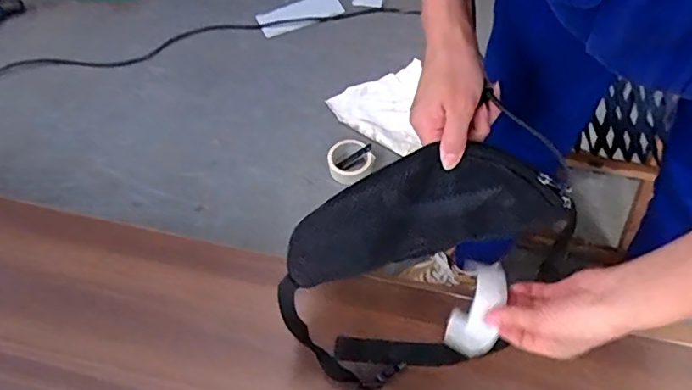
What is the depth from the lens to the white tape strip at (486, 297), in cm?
54.8
